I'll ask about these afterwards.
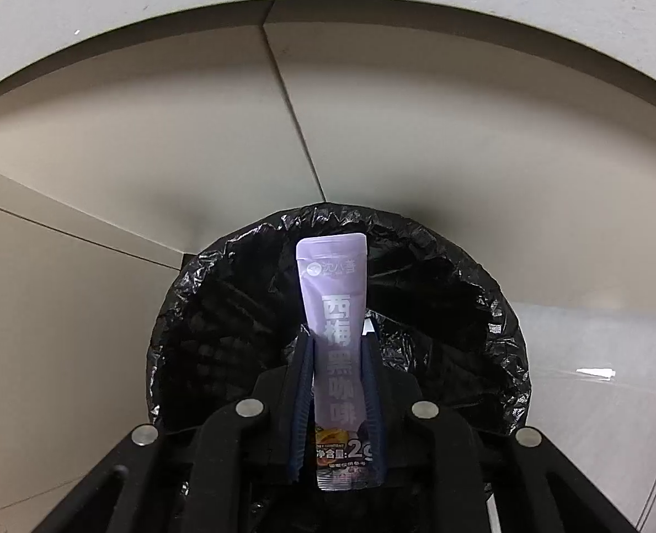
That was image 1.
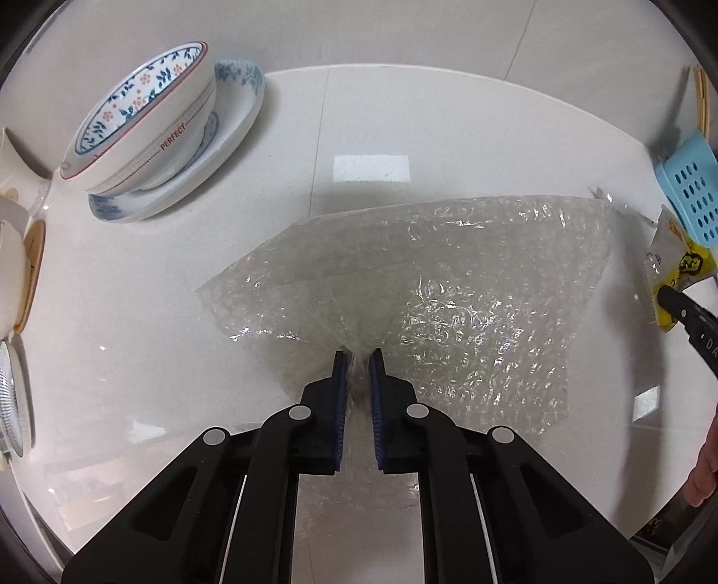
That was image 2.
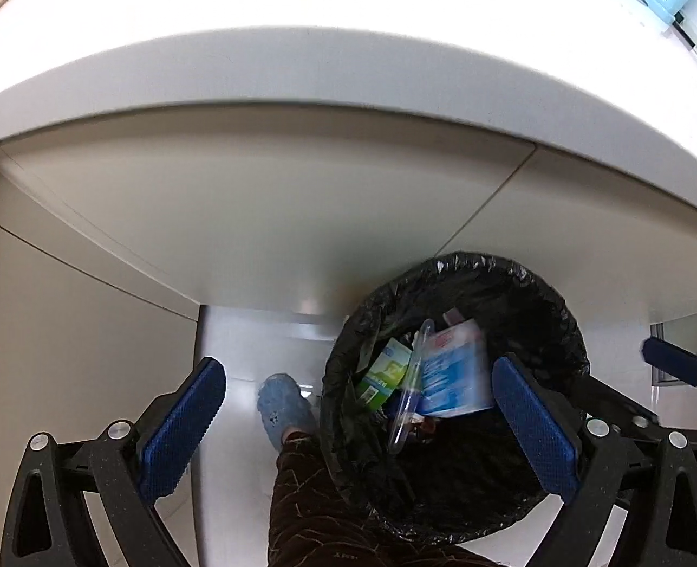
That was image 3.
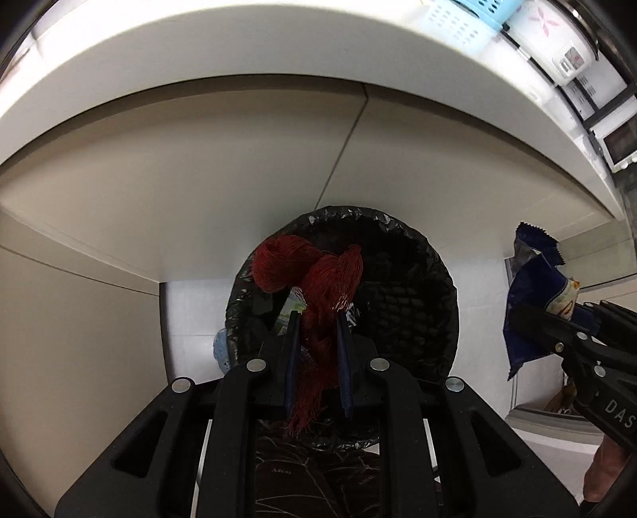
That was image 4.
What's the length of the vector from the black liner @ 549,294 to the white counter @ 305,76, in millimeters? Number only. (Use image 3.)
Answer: 302
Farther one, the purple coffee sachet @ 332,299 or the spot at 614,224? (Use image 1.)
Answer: spot at 614,224
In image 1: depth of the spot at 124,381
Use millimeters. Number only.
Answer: 618
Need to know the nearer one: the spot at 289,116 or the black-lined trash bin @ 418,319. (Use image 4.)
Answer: spot at 289,116
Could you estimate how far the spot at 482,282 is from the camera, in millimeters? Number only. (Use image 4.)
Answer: 1022
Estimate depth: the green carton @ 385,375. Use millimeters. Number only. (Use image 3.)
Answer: 464
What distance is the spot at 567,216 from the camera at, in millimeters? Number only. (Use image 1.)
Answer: 174
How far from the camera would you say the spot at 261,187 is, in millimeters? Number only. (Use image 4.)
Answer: 227
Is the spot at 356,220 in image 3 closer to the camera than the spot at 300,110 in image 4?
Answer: No
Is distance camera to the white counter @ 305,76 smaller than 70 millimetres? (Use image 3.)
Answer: No
